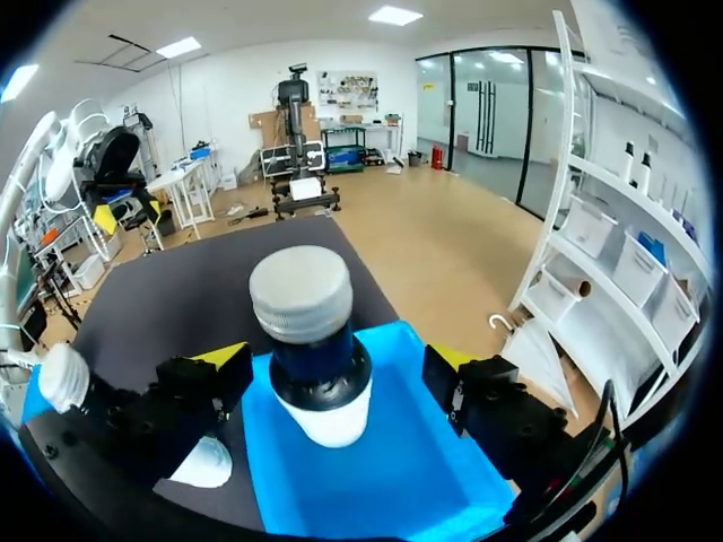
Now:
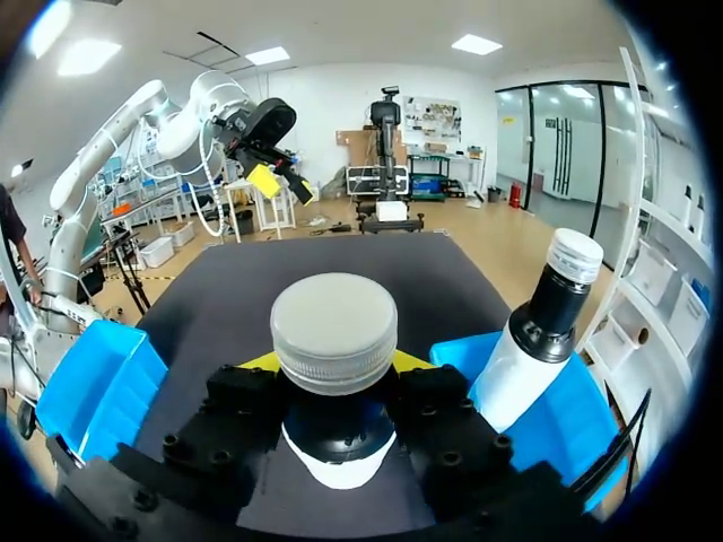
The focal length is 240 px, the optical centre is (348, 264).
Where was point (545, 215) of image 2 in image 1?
[470, 174]
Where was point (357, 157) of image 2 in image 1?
[270, 138]
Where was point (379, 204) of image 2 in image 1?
[292, 184]
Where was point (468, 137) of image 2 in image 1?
[385, 105]
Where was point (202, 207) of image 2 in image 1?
[121, 217]
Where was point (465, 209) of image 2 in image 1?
[386, 176]
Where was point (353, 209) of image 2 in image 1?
[269, 191]
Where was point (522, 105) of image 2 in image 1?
[443, 71]
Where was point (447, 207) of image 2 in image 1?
[367, 176]
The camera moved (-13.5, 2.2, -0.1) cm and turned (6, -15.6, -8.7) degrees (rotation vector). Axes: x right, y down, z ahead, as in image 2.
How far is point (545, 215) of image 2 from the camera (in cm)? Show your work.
Match in image 1: (470, 174)
Lens distortion: too large to triangulate
Estimated depth ≈ 285.7 cm
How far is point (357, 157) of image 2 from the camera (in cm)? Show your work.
Match in image 1: (270, 138)
Lens distortion: too large to triangulate
Estimated depth ≈ 371.5 cm
